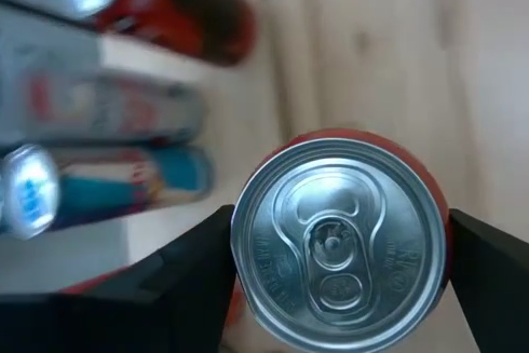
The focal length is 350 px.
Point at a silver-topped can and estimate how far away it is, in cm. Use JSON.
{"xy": [29, 168], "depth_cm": 20.0}
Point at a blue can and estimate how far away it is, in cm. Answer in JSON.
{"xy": [72, 186], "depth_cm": 19.8}
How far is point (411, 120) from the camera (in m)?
0.284
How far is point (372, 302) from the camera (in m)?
0.085
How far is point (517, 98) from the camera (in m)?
0.253
